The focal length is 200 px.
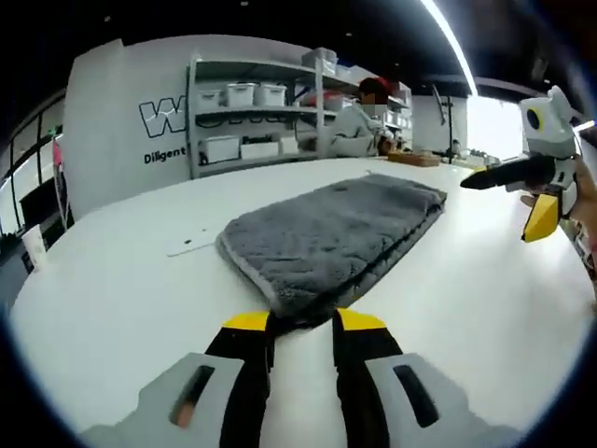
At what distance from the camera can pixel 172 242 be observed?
8.87 inches

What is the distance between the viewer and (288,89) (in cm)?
244.4

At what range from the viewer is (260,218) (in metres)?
0.206

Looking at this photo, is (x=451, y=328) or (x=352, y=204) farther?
(x=352, y=204)

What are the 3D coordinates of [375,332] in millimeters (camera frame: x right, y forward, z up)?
(34, 76, -50)

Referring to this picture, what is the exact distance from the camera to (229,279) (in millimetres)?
160

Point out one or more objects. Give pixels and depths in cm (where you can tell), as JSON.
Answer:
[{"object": "small flat white card", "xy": [189, 243], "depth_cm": 22.2}, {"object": "person", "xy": [360, 118], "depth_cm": 122.1}, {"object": "folded grey towel", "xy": [326, 233], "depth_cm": 17.1}, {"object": "white table", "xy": [103, 289]}]

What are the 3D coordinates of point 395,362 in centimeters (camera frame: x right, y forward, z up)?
(3.7, 5.7, -5.5)

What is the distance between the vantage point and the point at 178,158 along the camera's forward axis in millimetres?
1925

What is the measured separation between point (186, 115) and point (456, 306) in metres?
2.624

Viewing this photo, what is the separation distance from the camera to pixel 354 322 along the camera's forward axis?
8.5cm

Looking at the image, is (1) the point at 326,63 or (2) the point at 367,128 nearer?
(2) the point at 367,128

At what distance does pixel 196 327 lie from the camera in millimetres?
109

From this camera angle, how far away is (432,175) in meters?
0.681

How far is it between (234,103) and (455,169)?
1.963 meters

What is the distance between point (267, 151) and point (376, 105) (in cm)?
142.4

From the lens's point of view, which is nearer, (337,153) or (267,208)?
(267,208)

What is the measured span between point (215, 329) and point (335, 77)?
297.3 centimetres
